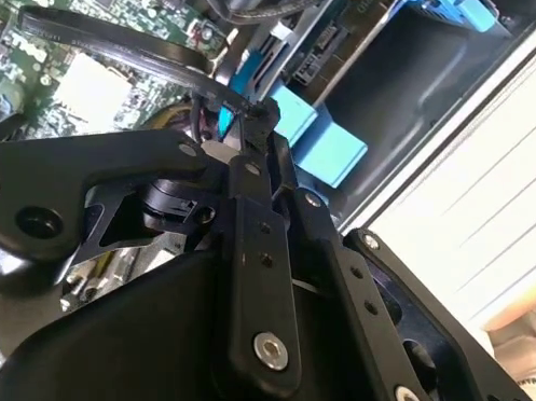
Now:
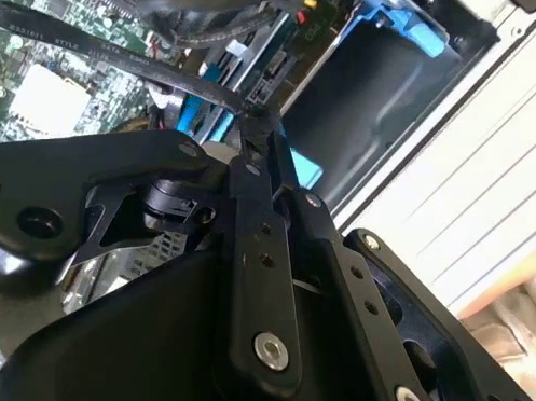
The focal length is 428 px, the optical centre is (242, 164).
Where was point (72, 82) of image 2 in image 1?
[115, 71]
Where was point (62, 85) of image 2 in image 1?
[104, 74]
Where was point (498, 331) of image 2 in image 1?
[527, 343]
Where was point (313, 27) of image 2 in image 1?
[365, 0]
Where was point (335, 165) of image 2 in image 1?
[379, 143]
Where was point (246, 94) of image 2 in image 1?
[292, 71]
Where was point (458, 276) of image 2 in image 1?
[491, 279]
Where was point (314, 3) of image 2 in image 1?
out of view
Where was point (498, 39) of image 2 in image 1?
out of view
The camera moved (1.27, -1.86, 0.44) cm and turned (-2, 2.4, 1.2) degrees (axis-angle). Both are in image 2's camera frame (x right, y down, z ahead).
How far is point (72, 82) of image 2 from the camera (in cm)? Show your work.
Match in image 1: (115, 71)
Lens distortion: small
With the camera's turn undone = (115, 71) rotated by (2, -2.4, -1.2) degrees = (92, 57)
Parallax in y = 57 − 82 = -25 px
Pixels from centre = 57 − 164 = -107 px
Depth = (focal length × move down − pixels from centre × move ahead) ÷ parallax = (428 × (-1.86) − (-107) × 0.44) ÷ (-25) = (-796.08 − (-47.08)) ÷ (-25) = -749 ÷ (-25) = 30.0 cm
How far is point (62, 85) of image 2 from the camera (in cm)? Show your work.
Match in image 1: (104, 74)
Lens distortion: small
With the camera's turn undone = (104, 74) rotated by (2, -2.4, -1.2) degrees = (81, 60)
Parallax in y = 60 − 85 = -25 px
Pixels from centre = 60 − 164 = -104 px
Depth = (focal length × move down − pixels from centre × move ahead) ÷ parallax = (428 × (-1.86) − (-104) × 0.44) ÷ (-25) = (-796.08 − (-45.76)) ÷ (-25) = -750.32 ÷ (-25) = 30.0 cm
